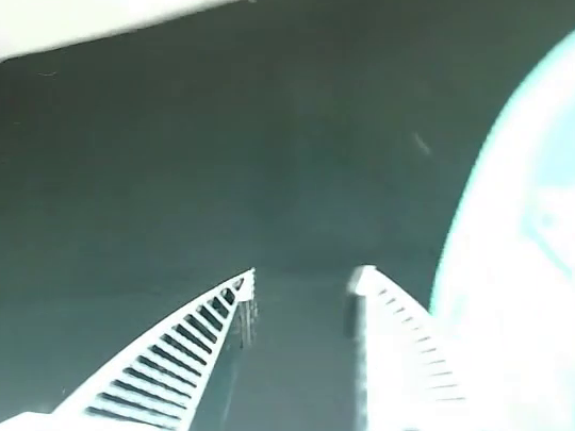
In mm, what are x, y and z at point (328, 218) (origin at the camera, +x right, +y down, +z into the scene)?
(33, 3, 388)

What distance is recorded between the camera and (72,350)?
1.391 ft

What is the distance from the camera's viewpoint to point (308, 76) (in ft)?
1.479

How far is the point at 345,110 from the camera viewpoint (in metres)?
0.423

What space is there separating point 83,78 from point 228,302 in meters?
0.513

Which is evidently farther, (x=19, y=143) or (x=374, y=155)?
(x=19, y=143)

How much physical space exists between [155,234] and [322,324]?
0.594 feet

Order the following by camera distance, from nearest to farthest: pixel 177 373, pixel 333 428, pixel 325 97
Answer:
1. pixel 177 373
2. pixel 333 428
3. pixel 325 97

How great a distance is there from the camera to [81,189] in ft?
1.624

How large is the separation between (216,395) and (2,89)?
0.625m

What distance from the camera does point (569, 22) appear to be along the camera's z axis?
0.377 m

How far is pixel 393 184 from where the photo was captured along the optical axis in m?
0.379

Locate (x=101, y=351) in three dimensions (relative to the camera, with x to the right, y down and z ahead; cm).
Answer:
(-15.8, 11.6, 41.3)

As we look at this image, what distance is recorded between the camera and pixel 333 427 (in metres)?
0.324

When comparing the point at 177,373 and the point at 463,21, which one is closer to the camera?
the point at 177,373

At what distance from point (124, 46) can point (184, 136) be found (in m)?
0.156

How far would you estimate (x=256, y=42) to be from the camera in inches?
19.17

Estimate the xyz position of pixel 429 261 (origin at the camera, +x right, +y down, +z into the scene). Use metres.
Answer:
(0.102, 0.033, 0.344)

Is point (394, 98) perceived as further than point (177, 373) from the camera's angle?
Yes

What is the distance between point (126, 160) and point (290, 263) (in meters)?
0.217

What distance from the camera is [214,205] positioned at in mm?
432

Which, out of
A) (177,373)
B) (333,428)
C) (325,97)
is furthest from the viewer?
(325,97)

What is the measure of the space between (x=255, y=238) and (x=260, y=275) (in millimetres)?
33
